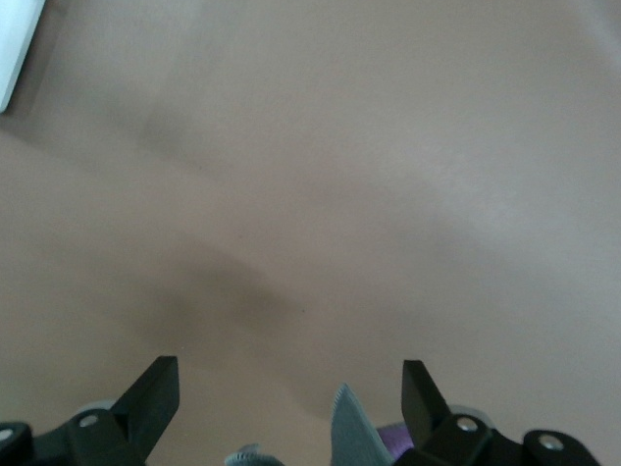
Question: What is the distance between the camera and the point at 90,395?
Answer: 455mm

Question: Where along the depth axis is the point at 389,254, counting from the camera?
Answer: 417mm

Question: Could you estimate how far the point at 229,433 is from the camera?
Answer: 484mm

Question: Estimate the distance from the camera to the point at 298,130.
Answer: 371mm

